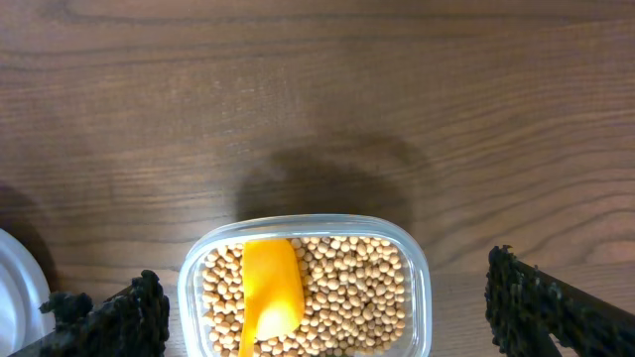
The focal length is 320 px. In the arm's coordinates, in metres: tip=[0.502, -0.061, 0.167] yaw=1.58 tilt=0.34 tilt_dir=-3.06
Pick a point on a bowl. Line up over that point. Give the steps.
Bowl: at (290, 227)
Where the gripper would land: (319, 218)
Offset right in the image ≈ -0.018 m
Offset up in the image ≈ -0.006 m
Image right, in the arm's axes = (cos(yaw), sin(yaw)) = (cos(1.58), sin(1.58)) = (-0.009, 1.000)
Image up, in the arm's axes = (-sin(yaw), cos(yaw)) = (-1.000, -0.009)
Move = offset right × image right + offset up × image up = -0.018 × (-0.009, 1.000) + (-0.006) × (-1.000, -0.009) = (0.006, -0.018) m
Target = tip + move = (0.502, -0.061) + (0.006, -0.018) = (0.508, -0.079) m
Length of the move = √(0.006² + (-0.018)²) = 0.019 m
Lined up before the move (within 0.02 m)? 0.019 < 0.02, so yes
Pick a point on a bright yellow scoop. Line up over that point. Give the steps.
Bright yellow scoop: at (272, 284)
Where the gripper would land: (319, 218)
Offset right in the image ≈ -0.027 m
Offset up in the image ≈ -0.040 m
Image right, in the arm's axes = (cos(yaw), sin(yaw)) = (cos(1.58), sin(1.58)) = (-0.009, 1.000)
Image up, in the arm's axes = (-sin(yaw), cos(yaw)) = (-1.000, -0.009)
Move = offset right × image right + offset up × image up = -0.027 × (-0.009, 1.000) + (-0.040) × (-1.000, -0.009) = (0.040, -0.027) m
Target = tip + move = (0.502, -0.061) + (0.040, -0.027) = (0.542, -0.088) m
Length of the move = √(0.040² + (-0.027)²) = 0.048 m
Lined up before the move (within 0.02 m)? 0.048 ≥ 0.02, so no
